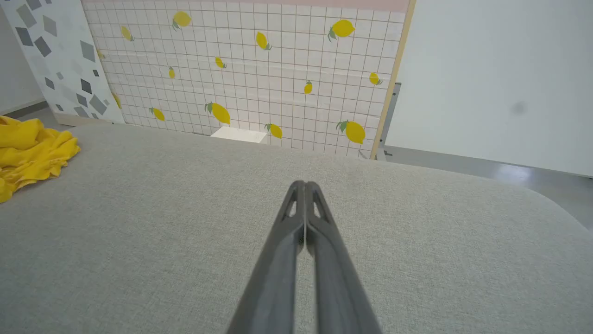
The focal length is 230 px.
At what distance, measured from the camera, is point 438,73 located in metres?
0.889

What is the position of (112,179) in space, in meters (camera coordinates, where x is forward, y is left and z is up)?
(0.341, 0.278, -0.023)

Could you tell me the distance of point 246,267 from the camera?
0.232 metres

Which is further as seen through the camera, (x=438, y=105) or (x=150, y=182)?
(x=438, y=105)

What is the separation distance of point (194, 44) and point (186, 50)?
0.050 meters

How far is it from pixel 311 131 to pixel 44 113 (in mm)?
1787

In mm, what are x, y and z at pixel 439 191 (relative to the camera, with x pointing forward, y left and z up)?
(358, -228, -43)

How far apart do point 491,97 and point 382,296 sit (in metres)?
1.046

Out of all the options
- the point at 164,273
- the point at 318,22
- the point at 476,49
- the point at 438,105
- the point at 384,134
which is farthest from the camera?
the point at 384,134

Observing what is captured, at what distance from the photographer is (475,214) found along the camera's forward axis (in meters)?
0.317

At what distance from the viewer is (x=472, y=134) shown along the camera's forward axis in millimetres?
977

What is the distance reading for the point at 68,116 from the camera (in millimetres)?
1249

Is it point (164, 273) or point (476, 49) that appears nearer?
point (164, 273)

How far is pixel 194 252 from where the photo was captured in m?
0.243

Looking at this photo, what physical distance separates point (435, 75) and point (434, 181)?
0.712 meters

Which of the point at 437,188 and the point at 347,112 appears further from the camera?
the point at 347,112

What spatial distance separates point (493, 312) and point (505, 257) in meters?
0.087

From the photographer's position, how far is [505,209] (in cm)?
33.3

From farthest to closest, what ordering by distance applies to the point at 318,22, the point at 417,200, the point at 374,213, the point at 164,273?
the point at 318,22, the point at 417,200, the point at 374,213, the point at 164,273

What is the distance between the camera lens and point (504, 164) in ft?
3.314

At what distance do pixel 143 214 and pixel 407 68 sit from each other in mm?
996

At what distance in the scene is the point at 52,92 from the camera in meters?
1.179

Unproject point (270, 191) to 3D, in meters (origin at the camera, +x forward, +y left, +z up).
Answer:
(0.330, 0.036, -0.039)
